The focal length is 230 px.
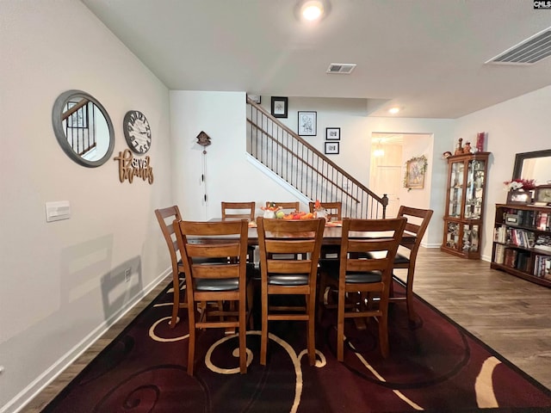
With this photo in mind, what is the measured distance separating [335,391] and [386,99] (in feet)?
12.8

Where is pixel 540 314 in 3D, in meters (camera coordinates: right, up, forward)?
(2.60, -1.06, 2.24)

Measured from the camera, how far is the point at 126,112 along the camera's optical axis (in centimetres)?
231

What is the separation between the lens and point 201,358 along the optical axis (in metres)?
1.67

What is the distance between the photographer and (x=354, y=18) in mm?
1845

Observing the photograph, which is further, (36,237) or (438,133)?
(438,133)

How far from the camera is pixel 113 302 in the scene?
81.9 inches

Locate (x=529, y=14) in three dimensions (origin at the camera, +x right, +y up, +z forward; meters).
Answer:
(1.96, 1.49, 1.77)

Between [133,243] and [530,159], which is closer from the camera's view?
[133,243]

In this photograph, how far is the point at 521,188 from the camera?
3.25 m

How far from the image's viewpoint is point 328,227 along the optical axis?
7.66ft

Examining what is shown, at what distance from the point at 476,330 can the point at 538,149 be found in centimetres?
299

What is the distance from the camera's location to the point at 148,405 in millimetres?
1309

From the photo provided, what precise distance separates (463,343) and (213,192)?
332 cm

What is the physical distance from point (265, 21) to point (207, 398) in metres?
2.76

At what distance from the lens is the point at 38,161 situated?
1.41 m

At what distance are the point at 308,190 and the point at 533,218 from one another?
3.22m

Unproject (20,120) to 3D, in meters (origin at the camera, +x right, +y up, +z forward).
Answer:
(-1.45, 0.49, 1.30)

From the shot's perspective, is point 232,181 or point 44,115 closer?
point 44,115

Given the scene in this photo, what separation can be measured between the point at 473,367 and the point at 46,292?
289 centimetres

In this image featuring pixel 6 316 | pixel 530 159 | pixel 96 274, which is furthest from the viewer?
pixel 530 159

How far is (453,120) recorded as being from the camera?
4562mm

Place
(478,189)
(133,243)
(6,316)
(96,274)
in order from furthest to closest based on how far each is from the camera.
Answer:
(478,189), (133,243), (96,274), (6,316)
